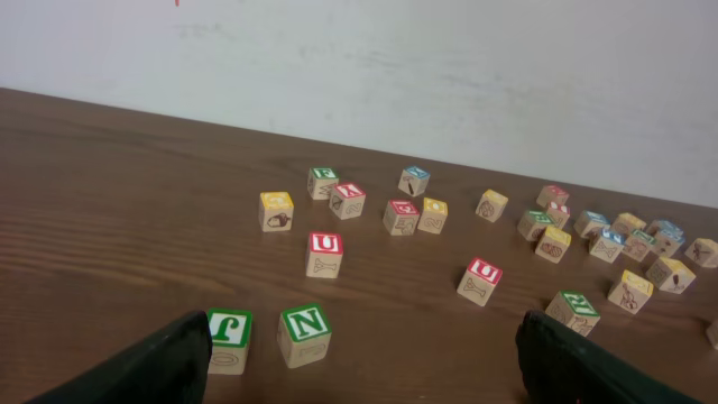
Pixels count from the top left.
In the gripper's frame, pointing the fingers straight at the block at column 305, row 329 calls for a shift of 3.8 cm to the left and 12.0 cm down.
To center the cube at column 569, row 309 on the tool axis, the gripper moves 19.5 cm to the right and 16.5 cm down.
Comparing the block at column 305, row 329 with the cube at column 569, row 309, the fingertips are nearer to the block.
